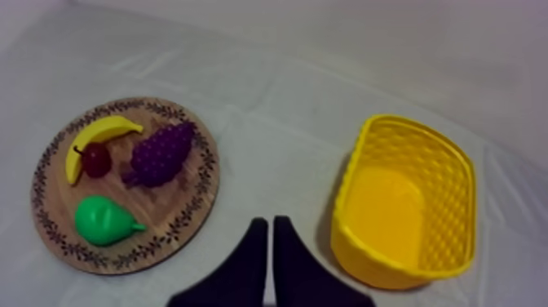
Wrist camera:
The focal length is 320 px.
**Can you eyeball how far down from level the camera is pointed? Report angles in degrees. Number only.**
54

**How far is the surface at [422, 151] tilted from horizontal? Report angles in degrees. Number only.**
83

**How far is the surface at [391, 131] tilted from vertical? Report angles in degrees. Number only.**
3

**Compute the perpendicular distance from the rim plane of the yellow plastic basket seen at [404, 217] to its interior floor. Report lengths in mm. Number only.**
107

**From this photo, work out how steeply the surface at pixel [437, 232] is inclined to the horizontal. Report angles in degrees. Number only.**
72

